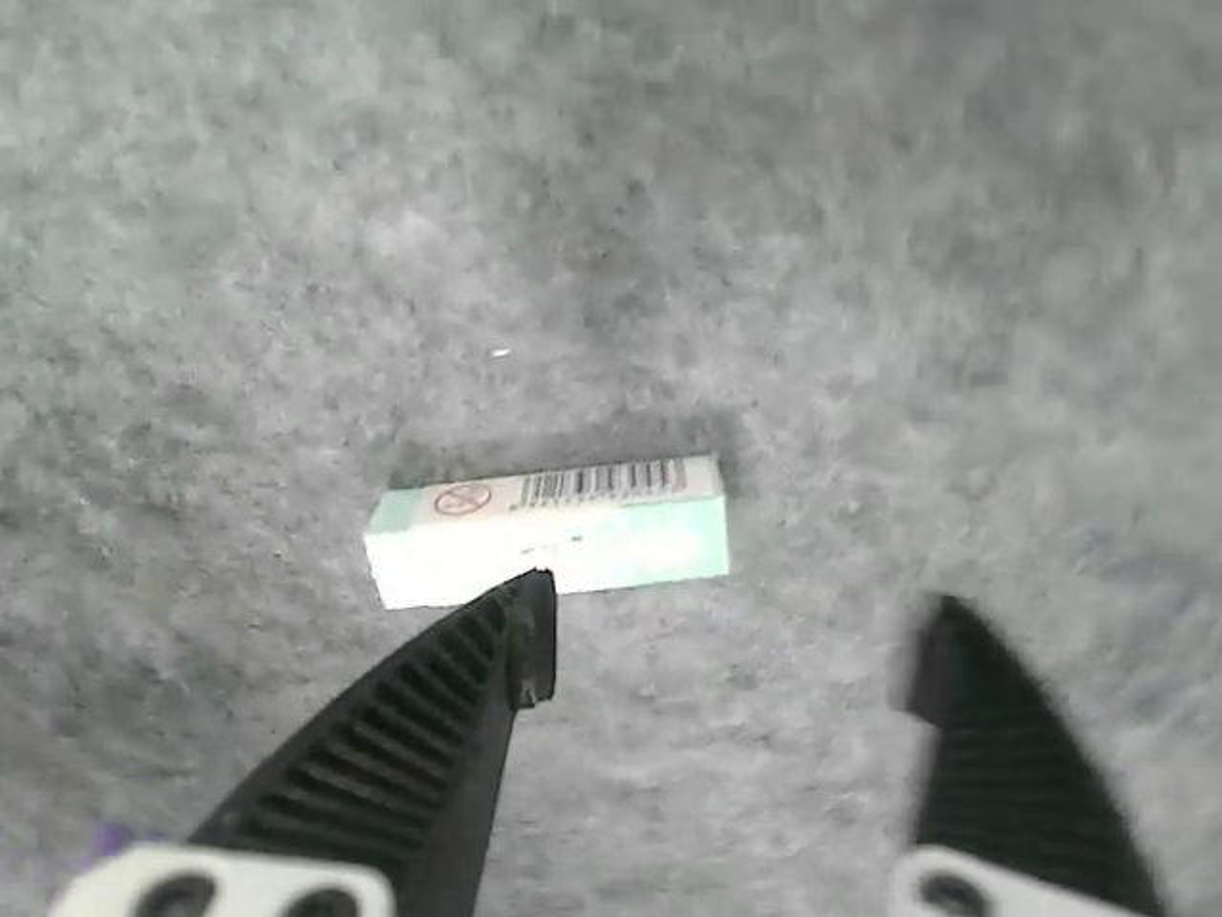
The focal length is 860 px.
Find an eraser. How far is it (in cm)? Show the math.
Pixel: (550, 526)
Edges: (366, 550), (725, 515)
Apparent span = √((725 − 366)² + (550 − 515)²) = 361 px
Actual span ≈ 6.0 cm
Distance = focal length × actual span / apparent span = 860 × 6.0 / 361 = 14.3 cm
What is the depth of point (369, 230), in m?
0.14
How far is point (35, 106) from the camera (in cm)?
12.8
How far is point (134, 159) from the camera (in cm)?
13.1
